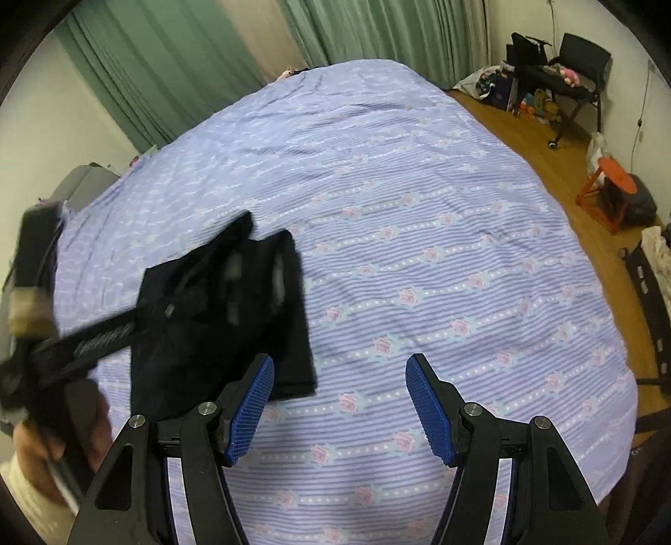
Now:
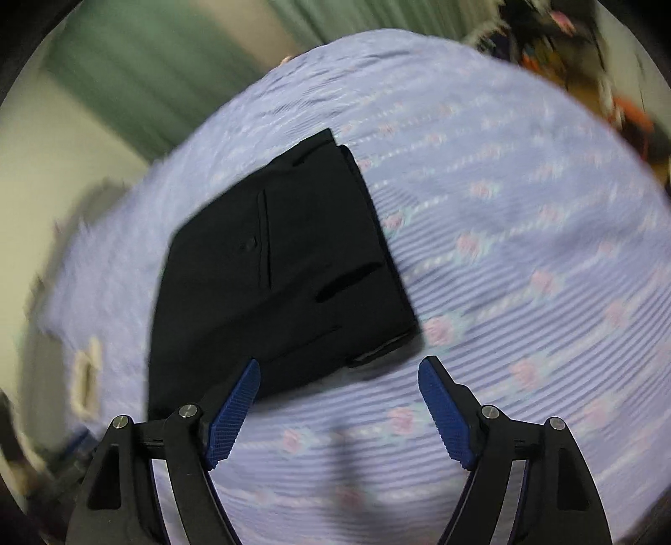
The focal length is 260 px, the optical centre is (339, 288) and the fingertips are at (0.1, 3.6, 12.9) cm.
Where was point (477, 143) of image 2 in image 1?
[422, 242]
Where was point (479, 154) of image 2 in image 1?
[420, 255]
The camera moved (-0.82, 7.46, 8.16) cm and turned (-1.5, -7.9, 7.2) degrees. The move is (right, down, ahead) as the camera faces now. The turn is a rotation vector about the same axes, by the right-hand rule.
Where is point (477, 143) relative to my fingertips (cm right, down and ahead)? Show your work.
Match in image 1: (422, 242)
Lens distortion: too large to triangulate
Depth ≈ 21.6 cm
Right of the camera ≈ 14.6 cm
Down from the camera ≈ -15.4 cm
From the fingertips = (right, down, depth) - fingertips = (14.6, -15.4, 21.6) - (0.1, 3.6, 12.9) = (14.5, -19.0, 8.7) cm
Between the fingers? no
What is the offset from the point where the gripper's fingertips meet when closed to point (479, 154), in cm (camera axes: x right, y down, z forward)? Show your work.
Match in image 1: (420, 255)
Lens distortion: too large to triangulate
Depth ≈ 20.8 cm
Right of the camera ≈ 14.1 cm
Down from the camera ≈ -13.4 cm
From the fingertips = (right, down, depth) - fingertips = (14.1, -13.4, 20.8) - (0.1, 3.6, 12.9) = (14.0, -17.0, 7.9) cm
Between the fingers? no
